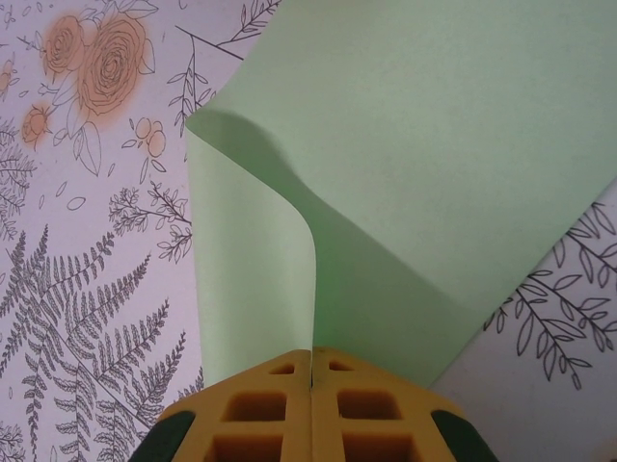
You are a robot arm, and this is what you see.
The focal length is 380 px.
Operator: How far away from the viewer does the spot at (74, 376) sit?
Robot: Approximately 14.4 cm.
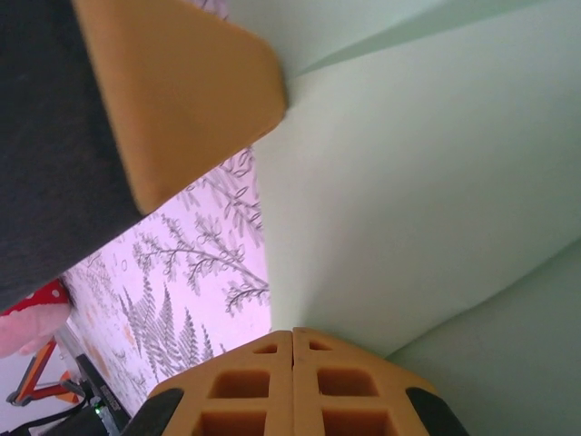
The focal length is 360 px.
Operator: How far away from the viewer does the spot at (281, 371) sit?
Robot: Approximately 7.0 cm.
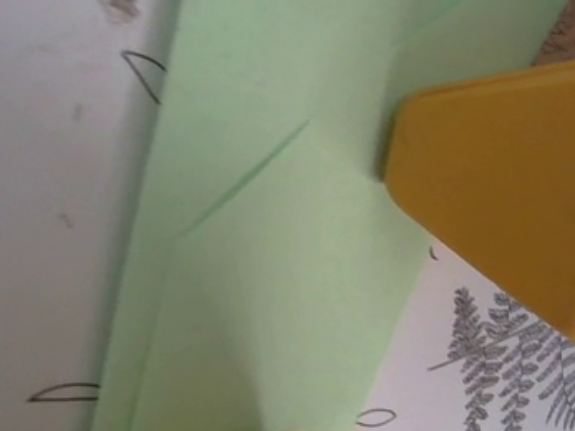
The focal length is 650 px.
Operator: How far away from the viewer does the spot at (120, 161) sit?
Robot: Approximately 7.4 cm.
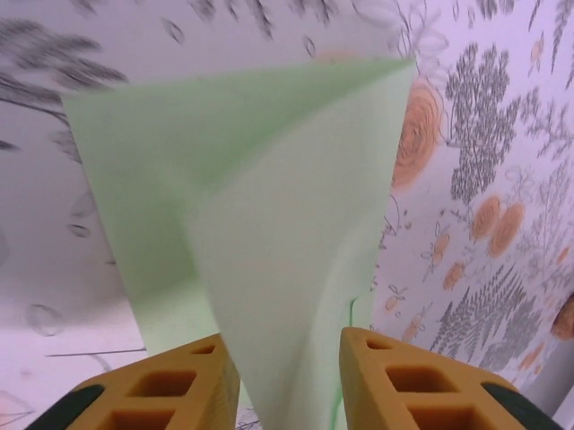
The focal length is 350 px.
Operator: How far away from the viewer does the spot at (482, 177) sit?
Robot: Approximately 18.7 cm.
